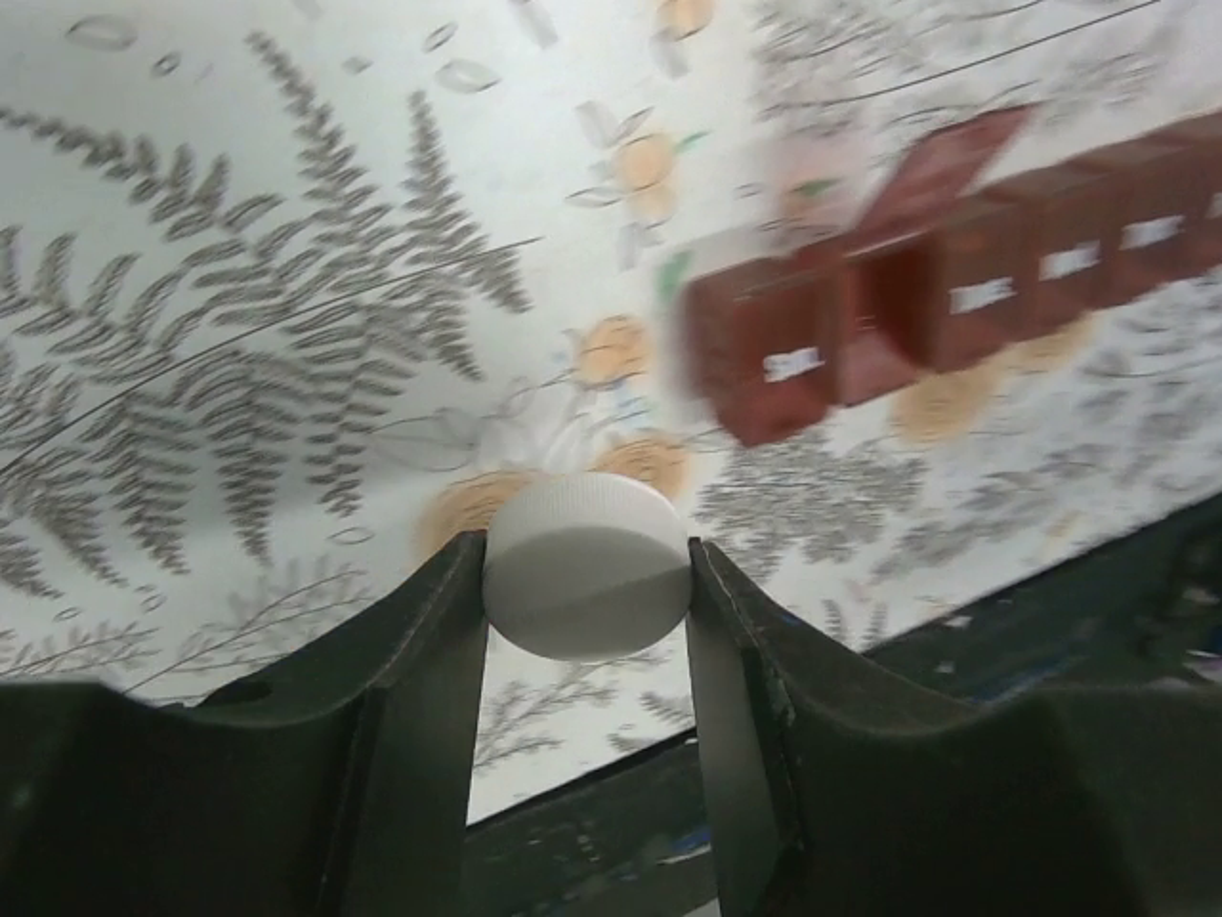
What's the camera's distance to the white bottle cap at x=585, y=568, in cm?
about 12.9 cm
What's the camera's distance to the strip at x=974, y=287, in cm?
about 18.2 cm
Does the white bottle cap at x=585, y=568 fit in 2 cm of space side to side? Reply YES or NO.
NO
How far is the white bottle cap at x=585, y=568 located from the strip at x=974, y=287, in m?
about 0.124 m
